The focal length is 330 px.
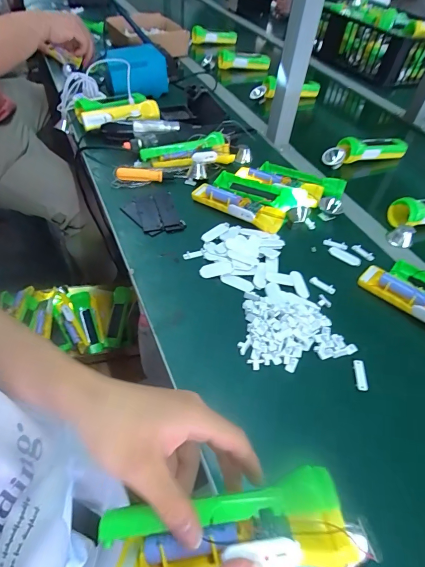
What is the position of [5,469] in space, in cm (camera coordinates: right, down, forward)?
(-15.2, 13.6, 24.4)

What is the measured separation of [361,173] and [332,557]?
0.80m

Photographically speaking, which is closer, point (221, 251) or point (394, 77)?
point (221, 251)

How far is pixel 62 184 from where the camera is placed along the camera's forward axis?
3.033ft

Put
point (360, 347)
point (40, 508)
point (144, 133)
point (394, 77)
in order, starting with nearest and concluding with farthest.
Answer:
point (40, 508), point (360, 347), point (144, 133), point (394, 77)

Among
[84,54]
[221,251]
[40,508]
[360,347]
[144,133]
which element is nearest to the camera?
[40,508]

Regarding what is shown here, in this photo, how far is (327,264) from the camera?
1.716 ft

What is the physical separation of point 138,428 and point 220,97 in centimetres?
96.1

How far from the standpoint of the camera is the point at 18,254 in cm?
138.6

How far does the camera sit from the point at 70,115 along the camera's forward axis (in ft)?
2.59

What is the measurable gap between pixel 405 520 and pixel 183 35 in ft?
4.58

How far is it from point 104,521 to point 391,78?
1.50 meters

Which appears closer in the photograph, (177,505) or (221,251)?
(177,505)

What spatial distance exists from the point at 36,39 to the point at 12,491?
37.19 inches

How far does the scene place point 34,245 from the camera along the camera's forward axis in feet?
4.50

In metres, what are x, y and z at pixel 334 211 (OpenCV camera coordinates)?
(0.216, -0.127, 0.588)

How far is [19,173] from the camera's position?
0.91m

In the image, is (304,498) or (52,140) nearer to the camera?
(304,498)

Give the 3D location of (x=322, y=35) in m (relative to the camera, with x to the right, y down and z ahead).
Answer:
(0.491, -1.109, 1.488)

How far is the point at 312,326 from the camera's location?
428 mm

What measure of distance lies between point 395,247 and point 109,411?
0.54 metres

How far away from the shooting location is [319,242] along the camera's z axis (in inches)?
22.05

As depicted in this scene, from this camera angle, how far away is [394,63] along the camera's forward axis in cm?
115.4
